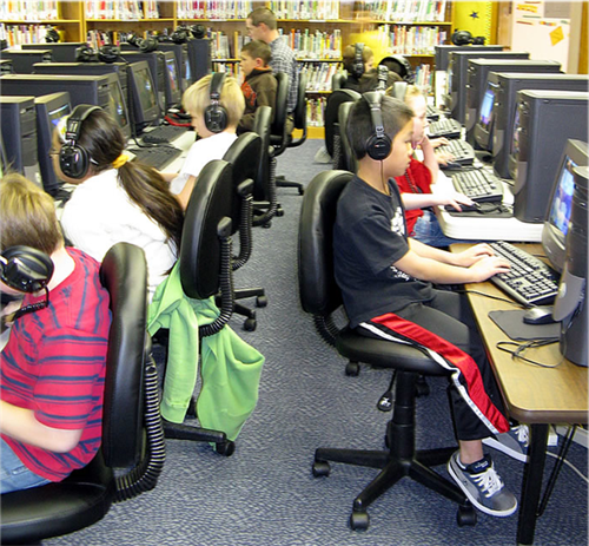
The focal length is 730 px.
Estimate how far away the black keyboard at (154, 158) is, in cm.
348.2
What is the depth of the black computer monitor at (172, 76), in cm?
468.0
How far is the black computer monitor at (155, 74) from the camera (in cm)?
435.2
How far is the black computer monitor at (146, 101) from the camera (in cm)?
388.9
